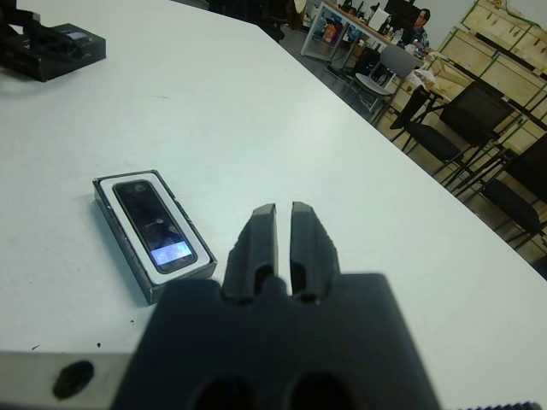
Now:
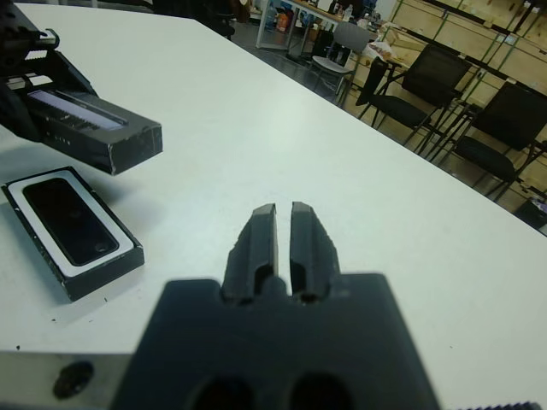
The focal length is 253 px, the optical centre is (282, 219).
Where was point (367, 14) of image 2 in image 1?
[416, 40]
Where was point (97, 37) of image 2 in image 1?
[171, 31]
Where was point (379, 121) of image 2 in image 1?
[409, 147]
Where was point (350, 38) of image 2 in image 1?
[396, 62]
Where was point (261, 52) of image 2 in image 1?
[305, 60]
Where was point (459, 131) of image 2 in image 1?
[490, 173]
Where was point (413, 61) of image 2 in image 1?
[455, 94]
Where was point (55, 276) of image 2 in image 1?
[137, 278]
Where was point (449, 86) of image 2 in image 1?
[487, 127]
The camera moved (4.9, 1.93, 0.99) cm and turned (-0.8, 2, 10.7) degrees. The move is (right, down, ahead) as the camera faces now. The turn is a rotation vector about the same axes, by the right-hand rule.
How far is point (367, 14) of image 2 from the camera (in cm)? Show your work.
In image 1: (416, 40)
Lens distortion: small
With the camera's turn undone = (416, 40) rotated by (0.8, -2, -10.7) degrees = (371, 17)
Parallax in x = 371 - 367 = 4 px, too small to triangulate
Depth ~ 278.4 cm
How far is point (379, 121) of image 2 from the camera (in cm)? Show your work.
In image 1: (409, 147)
Lens distortion: small
With the camera's turn undone = (409, 147) rotated by (0.8, -2, -10.7) degrees = (383, 123)
Parallax in x = 383 - 379 = 4 px, too small to triangulate
Depth ~ 243.6 cm
